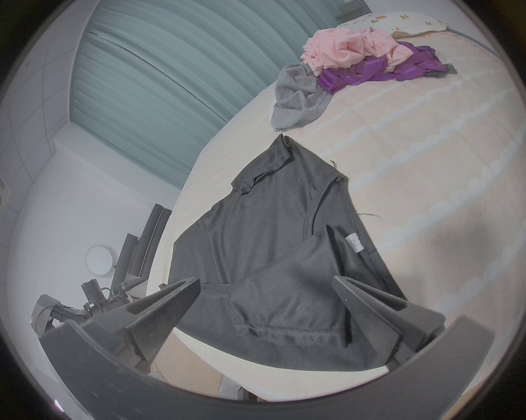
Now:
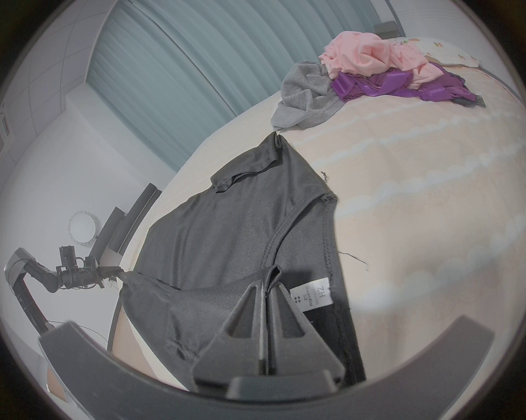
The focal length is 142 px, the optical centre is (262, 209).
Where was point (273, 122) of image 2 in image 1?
[274, 124]
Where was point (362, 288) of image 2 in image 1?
[380, 234]
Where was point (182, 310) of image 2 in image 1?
[241, 297]
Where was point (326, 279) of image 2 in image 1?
[354, 233]
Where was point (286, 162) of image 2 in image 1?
[298, 157]
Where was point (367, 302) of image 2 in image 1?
[386, 242]
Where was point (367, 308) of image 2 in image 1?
[388, 246]
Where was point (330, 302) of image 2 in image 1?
[362, 248]
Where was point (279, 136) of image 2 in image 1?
[286, 137]
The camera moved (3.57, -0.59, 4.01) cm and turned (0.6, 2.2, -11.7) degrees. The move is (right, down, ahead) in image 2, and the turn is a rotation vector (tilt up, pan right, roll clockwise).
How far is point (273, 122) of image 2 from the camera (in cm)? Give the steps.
Same point in image 1: (274, 124)
Lens distortion: too large to triangulate
Depth ≈ 28.9 cm
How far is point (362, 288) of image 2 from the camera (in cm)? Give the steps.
Same point in image 1: (380, 234)
Lens distortion: too large to triangulate
Depth ≈ 7.5 cm
